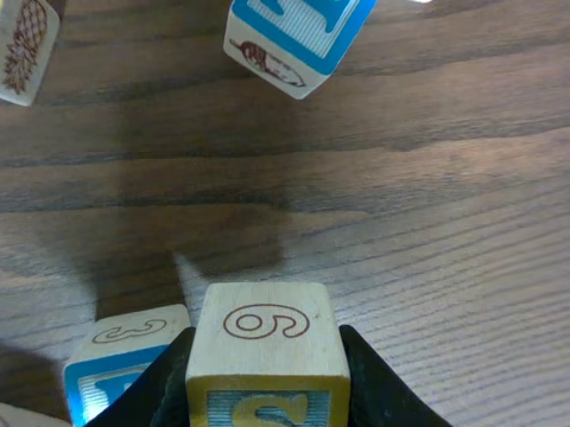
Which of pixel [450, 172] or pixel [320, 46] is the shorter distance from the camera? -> pixel [320, 46]
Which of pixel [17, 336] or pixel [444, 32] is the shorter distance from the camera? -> pixel [17, 336]
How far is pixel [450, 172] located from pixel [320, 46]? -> 7.3 centimeters
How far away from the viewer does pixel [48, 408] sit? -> 12.0 centimeters
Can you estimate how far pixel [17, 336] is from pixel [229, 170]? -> 8.6 centimeters
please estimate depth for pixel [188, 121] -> 12.1 centimeters
